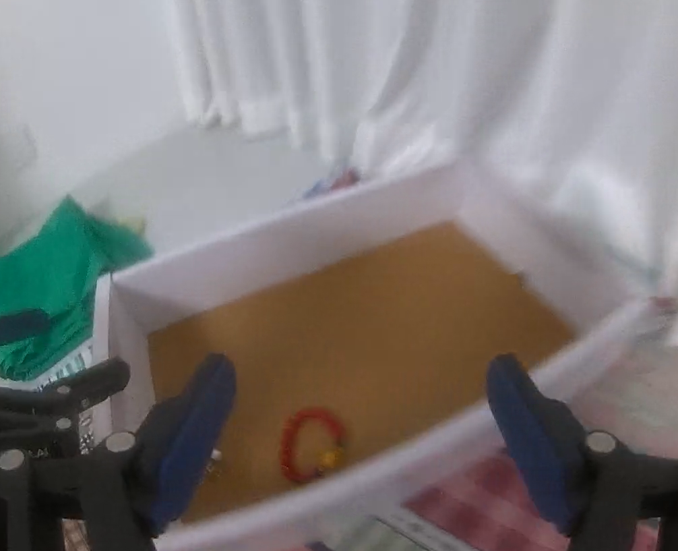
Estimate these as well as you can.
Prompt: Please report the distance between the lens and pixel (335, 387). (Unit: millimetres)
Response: 391 millimetres

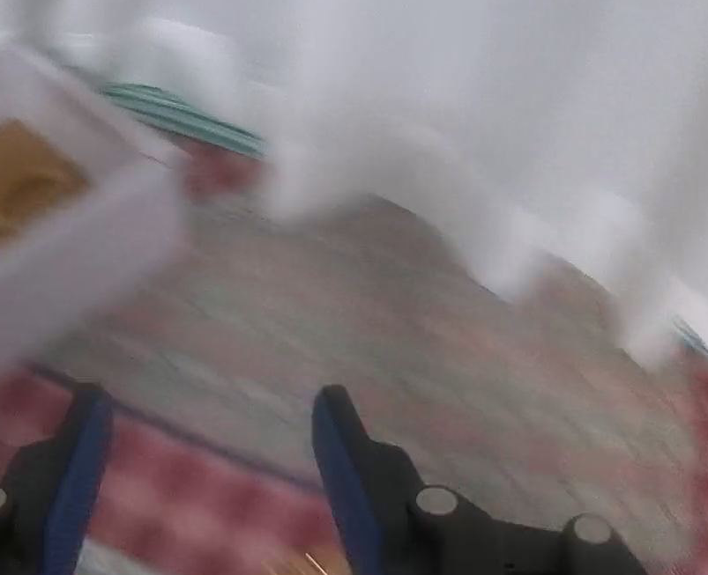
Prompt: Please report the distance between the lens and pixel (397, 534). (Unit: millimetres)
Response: 80 millimetres

